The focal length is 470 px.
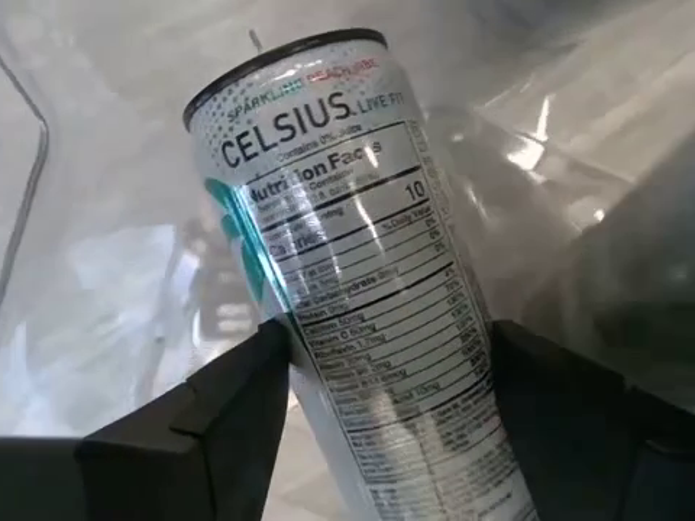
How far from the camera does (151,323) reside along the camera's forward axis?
0.15 meters

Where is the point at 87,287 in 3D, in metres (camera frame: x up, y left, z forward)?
(-0.009, 0.083, 0.150)

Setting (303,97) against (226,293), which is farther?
(226,293)

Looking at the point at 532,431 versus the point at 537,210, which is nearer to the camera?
the point at 532,431

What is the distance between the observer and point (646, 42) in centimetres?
13.9

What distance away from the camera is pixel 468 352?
0.309ft

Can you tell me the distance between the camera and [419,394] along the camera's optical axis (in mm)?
91

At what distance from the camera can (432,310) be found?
0.300 feet

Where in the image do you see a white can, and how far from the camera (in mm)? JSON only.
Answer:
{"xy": [349, 275], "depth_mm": 90}

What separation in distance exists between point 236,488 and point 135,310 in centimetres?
9.8

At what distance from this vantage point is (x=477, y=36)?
139mm

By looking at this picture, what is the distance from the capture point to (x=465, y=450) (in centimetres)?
9.3

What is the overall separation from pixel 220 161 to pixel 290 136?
0.02m

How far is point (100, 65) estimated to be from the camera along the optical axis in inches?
5.52

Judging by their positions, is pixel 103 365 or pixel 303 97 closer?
pixel 303 97

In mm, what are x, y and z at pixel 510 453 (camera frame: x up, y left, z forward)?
(-40, -34, 96)

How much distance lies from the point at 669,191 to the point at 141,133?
16.5 cm

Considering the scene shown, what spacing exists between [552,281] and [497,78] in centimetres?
6.5
